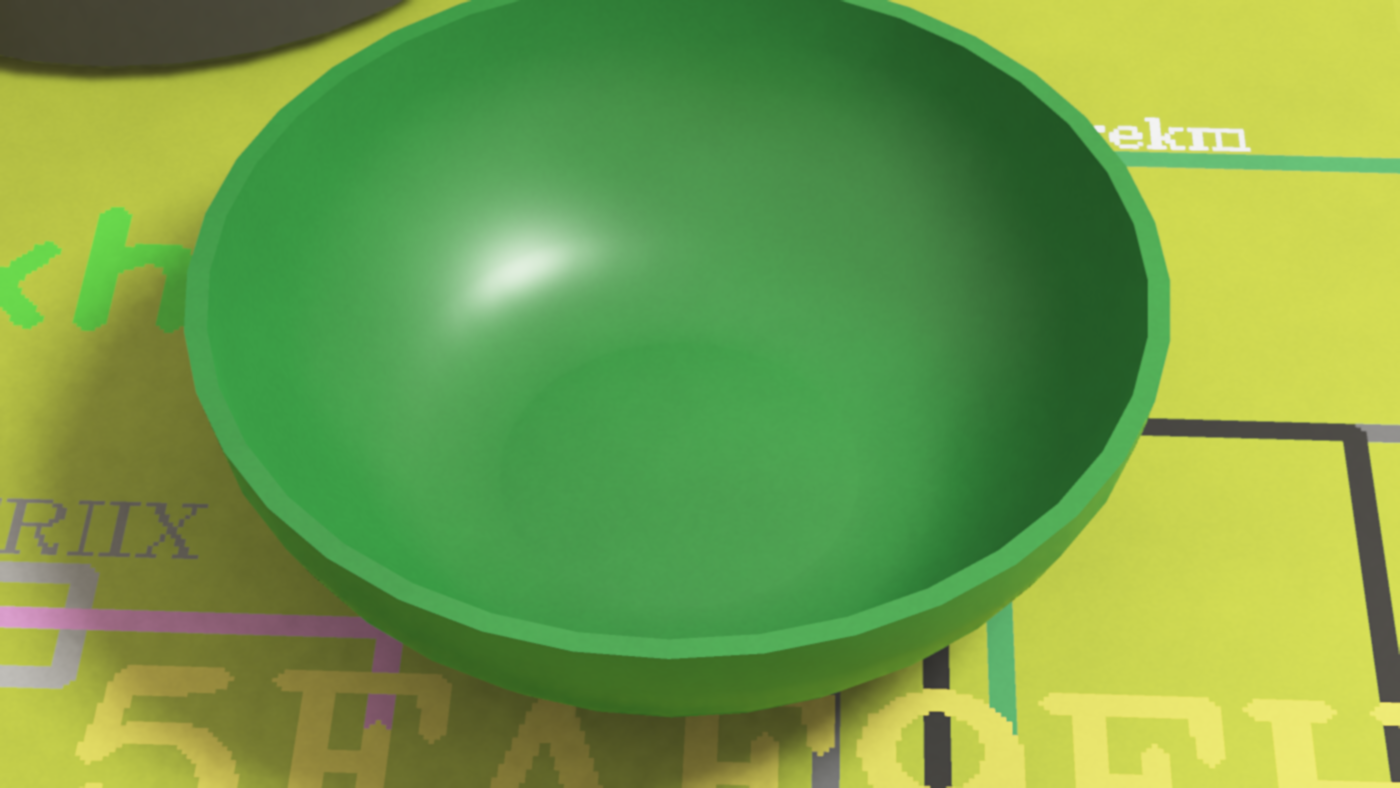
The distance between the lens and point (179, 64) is 51.3 cm.
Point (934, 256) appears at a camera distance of 46.2 cm.
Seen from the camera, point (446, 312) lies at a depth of 46.2 cm.
